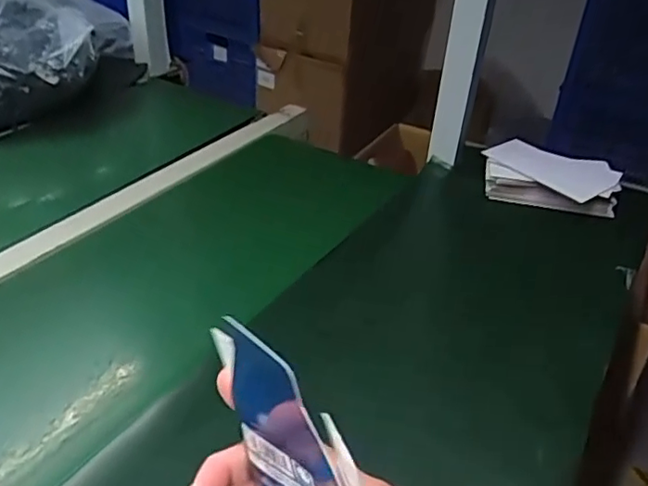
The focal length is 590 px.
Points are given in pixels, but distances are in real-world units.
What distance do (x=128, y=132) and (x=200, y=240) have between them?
33.7cm

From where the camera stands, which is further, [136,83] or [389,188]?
[136,83]

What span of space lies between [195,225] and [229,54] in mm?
1555

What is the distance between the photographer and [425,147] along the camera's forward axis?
1.455 meters

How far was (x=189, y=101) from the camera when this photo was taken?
3.450 feet

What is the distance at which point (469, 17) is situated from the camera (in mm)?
1059

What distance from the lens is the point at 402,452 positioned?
810 mm

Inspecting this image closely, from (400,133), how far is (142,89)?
631mm

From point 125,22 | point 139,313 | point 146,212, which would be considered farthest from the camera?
point 125,22

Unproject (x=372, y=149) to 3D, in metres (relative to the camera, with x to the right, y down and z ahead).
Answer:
(0.112, -0.217, 1.374)

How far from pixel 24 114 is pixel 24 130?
0.045 metres

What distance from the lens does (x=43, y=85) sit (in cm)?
79.7

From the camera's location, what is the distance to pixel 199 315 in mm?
925

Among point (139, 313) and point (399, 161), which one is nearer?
point (139, 313)

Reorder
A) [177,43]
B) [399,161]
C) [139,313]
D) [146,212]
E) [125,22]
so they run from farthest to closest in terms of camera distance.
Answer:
[177,43]
[399,161]
[125,22]
[139,313]
[146,212]

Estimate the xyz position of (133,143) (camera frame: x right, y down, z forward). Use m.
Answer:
(-0.354, -0.185, 1.087)

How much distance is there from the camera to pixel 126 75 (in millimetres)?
993

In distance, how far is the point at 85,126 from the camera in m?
1.023

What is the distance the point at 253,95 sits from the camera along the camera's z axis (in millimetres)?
2344

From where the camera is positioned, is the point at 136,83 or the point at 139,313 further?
the point at 136,83

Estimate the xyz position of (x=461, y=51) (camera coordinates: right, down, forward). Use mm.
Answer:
(265, -369, 1137)

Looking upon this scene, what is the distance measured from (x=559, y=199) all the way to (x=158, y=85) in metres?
0.679

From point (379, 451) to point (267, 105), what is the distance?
1674mm
